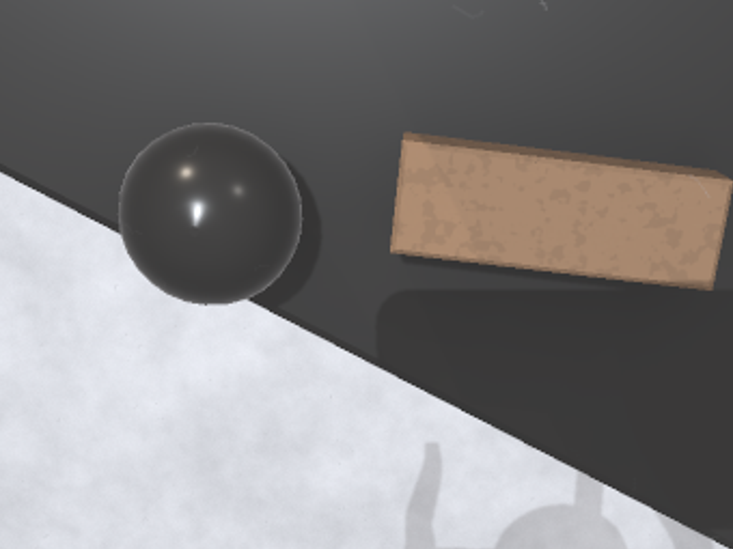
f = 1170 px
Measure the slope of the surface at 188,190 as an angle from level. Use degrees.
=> ~24 deg
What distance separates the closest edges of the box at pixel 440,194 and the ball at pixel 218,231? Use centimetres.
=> ~1.4 centimeters
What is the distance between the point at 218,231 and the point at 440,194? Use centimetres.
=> ~3.6 centimeters
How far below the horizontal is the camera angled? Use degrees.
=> ~77 deg
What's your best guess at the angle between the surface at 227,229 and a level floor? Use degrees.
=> ~20 deg
